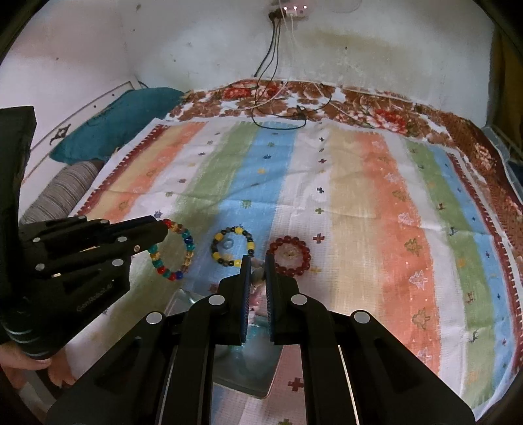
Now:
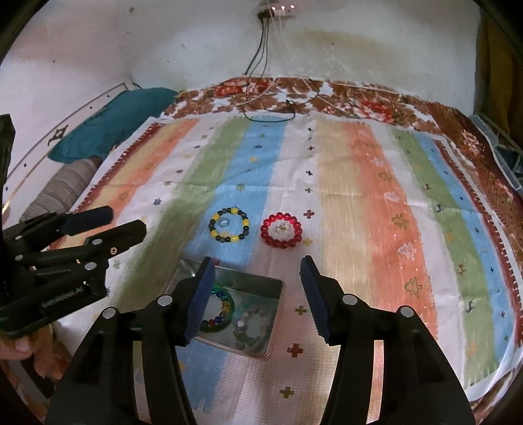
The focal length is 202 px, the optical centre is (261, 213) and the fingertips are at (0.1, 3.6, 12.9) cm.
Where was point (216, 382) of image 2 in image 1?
[215, 412]
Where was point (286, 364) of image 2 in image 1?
[286, 397]
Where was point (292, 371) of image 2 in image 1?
[292, 404]
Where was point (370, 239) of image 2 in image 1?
[382, 267]
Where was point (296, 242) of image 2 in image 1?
[304, 270]
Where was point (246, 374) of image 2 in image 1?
[246, 404]
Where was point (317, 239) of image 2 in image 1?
[326, 267]
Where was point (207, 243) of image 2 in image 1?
[209, 267]
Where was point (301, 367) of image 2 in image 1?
[301, 400]
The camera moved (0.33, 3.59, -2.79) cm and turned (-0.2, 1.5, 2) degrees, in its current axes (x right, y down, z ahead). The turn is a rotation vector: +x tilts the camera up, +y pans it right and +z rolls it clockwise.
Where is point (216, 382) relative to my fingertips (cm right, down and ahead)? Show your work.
Same point in image 1: (215, 412)
Lens distortion: too large to triangulate
Depth by eye ≈ 17.7 cm
Right of the camera ≈ -5.4 cm
Down from the camera ≈ 20.8 cm
From the fingertips = (right, down, depth) − fingertips = (-5.4, 20.8, 17.7) − (0.1, 3.6, 12.9) = (-5.5, 17.2, 4.8) cm
Between the fingers? no
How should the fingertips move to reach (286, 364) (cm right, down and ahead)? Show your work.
Same point in image 1: (286, 397)
Lens distortion: too large to triangulate
Depth by eye ≈ 19.4 cm
Right of the camera ≈ 3.1 cm
Down from the camera ≈ 18.5 cm
From the fingertips = (right, down, depth) − fingertips = (3.1, 18.5, 19.4) − (0.1, 3.6, 12.9) = (3.0, 14.9, 6.5) cm
Between the fingers? no
